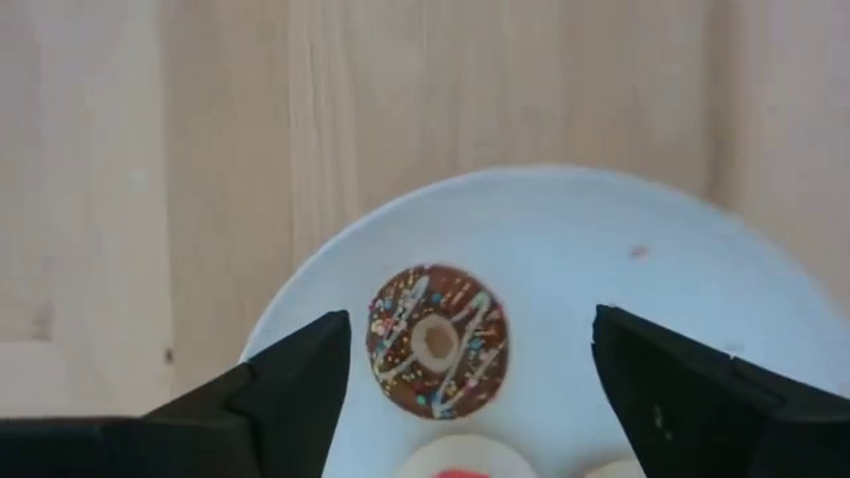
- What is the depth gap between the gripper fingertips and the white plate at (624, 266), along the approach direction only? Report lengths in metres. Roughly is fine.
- 0.04 m
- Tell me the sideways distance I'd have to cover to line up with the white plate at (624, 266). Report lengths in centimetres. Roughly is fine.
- 6 cm right
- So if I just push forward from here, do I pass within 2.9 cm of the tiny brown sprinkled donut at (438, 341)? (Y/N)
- Y
